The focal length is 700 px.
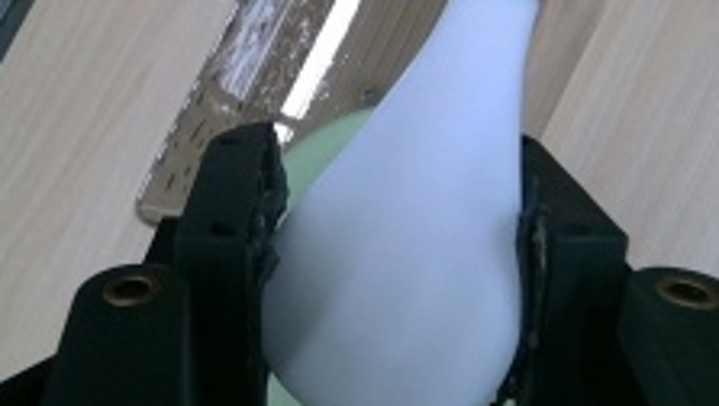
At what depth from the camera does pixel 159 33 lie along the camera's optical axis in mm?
490

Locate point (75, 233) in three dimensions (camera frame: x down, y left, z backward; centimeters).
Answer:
(2.2, 20.3, -49.0)

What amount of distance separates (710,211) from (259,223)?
39.0 cm

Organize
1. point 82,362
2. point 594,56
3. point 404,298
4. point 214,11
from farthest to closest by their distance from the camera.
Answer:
point 214,11
point 594,56
point 404,298
point 82,362

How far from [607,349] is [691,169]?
0.37 metres

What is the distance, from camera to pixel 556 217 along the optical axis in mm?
86

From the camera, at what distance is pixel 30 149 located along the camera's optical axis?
0.50 metres

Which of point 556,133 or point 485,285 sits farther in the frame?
point 556,133

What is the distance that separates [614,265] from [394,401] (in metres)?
0.03

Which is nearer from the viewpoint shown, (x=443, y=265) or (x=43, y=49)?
(x=443, y=265)

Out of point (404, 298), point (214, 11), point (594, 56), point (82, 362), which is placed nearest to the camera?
point (82, 362)

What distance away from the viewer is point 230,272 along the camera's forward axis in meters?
0.08

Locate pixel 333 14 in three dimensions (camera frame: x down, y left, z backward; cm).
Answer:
(-12.8, 1.8, -46.5)

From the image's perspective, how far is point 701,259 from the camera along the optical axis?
0.41 metres

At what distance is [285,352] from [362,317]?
11 mm

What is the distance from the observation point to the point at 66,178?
1.623 feet

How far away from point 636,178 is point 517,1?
1.087 feet

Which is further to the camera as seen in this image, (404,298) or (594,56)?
(594,56)

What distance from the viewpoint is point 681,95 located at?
423mm

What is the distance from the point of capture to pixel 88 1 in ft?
1.66

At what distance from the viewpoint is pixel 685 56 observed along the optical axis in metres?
0.42

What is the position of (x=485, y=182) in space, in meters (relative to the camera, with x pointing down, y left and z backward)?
(-0.003, -0.016, -0.094)
